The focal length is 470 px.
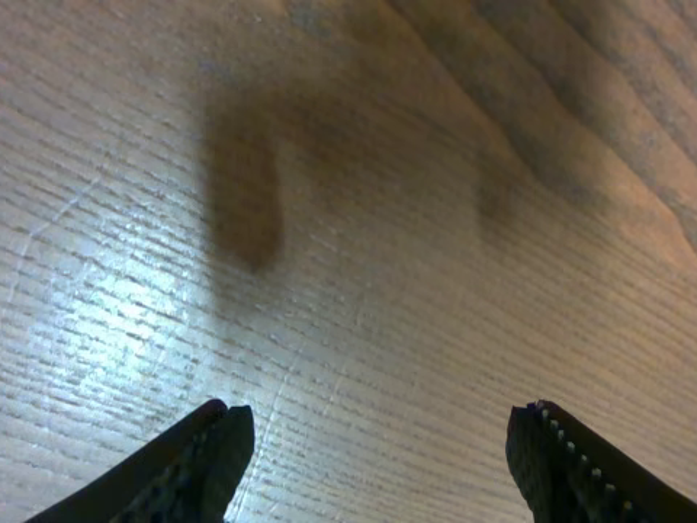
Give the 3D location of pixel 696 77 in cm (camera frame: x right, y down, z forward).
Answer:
(10.3, -5.5, 13.2)

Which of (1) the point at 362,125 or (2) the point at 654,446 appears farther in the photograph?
(2) the point at 654,446

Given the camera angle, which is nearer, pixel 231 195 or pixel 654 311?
pixel 231 195

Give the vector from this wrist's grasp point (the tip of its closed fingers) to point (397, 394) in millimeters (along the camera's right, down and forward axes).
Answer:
(9, 7, 49)

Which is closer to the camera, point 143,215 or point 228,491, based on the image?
point 228,491

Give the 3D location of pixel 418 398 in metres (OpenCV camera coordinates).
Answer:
(0.022, 0.043, 0.146)

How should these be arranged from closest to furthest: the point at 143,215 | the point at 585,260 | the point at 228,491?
the point at 228,491 < the point at 143,215 < the point at 585,260

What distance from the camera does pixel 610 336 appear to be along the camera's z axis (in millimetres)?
151

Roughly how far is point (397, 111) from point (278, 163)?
3.3cm

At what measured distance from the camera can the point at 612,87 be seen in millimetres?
129

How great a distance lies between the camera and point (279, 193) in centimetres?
12.3

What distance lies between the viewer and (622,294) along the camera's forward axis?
147 mm

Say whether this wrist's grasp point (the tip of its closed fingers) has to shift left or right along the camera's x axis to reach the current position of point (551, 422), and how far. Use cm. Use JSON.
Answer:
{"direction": "right", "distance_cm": 3.1}

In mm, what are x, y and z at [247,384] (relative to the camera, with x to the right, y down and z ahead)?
(-28, 35, 136)

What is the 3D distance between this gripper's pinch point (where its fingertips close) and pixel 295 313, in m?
0.05

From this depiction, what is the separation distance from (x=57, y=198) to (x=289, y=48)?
0.215 feet

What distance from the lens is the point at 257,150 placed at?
0.391 ft

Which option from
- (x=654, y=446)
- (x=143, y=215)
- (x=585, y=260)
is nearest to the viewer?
(x=143, y=215)

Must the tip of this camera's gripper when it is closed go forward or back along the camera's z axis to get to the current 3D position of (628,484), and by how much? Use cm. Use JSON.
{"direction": "back", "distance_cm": 3.5}

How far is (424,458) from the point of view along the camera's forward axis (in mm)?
152

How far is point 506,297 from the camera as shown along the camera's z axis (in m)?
0.14

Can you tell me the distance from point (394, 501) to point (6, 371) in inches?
4.66

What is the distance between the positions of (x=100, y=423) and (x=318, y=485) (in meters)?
0.07

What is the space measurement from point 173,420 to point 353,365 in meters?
0.05

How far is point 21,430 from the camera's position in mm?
129

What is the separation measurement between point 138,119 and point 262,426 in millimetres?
89

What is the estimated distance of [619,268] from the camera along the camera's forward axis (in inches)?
5.69
